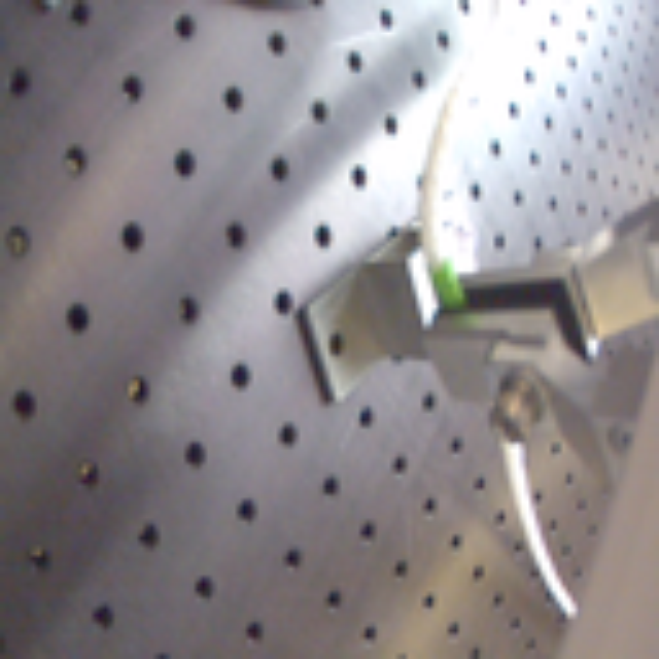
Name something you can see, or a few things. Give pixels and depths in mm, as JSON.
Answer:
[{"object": "fixture", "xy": [383, 316], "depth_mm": 200}]

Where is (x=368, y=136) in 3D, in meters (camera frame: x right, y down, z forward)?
(0.013, -0.058, 0.205)

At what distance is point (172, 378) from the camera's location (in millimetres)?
162

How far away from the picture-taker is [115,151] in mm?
149

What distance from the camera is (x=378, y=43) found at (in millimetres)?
207

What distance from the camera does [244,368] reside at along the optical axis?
7.17 inches

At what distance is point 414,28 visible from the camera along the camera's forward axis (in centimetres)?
21.9

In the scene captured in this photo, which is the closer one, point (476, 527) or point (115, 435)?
point (115, 435)

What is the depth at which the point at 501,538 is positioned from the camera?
26.2 cm

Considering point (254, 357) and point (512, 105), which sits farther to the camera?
point (512, 105)

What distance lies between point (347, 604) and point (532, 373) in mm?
129

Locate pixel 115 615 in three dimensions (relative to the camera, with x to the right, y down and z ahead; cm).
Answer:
(-6.8, 6.6, 15.1)

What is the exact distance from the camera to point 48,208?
0.454ft

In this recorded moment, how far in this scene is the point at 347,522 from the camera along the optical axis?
203 mm

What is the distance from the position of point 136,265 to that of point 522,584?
0.236 metres

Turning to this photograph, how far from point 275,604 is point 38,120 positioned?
0.144 meters

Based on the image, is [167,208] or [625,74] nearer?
[167,208]

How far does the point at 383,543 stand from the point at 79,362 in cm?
13.0
